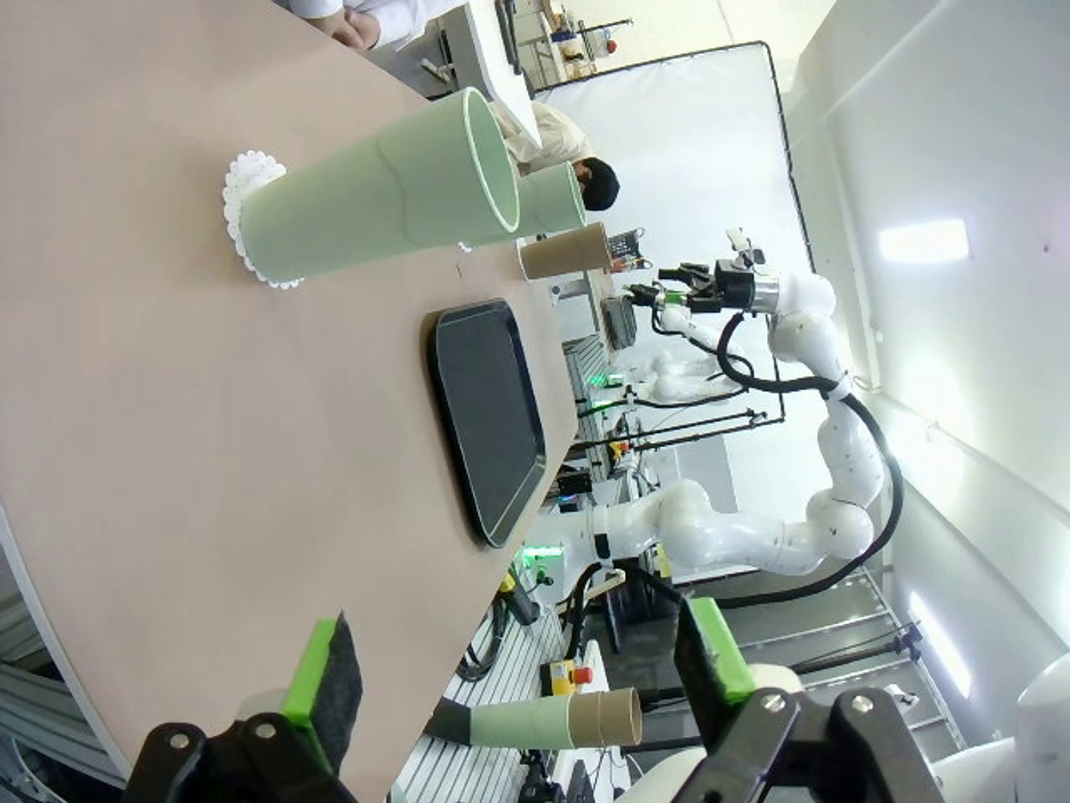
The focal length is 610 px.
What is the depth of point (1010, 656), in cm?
243.3
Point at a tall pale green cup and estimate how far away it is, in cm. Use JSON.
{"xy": [428, 183], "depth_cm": 28.8}
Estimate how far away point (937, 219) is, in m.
2.670
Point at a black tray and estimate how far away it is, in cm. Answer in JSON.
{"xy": [477, 363], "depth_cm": 75.4}
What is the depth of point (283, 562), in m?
0.320
